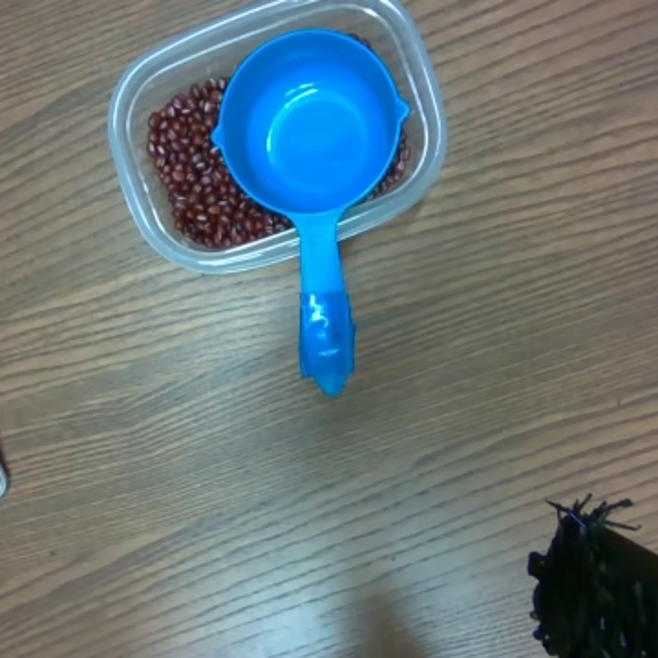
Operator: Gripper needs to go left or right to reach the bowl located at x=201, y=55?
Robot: Pretty sure it's left.
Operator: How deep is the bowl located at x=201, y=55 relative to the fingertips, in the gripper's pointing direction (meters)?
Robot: About 0.252 meters.
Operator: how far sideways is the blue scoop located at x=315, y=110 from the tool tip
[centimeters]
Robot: About 2.6 centimeters right, I think.
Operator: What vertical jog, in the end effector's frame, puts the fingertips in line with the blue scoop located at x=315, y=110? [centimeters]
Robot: Go 4.4 centimeters up.
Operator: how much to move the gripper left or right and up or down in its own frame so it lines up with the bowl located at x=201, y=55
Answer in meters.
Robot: Go 0.033 meters left and 0.071 meters up.
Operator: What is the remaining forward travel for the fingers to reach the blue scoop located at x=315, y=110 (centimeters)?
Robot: The blue scoop located at x=315, y=110 is 27.0 centimeters ahead.
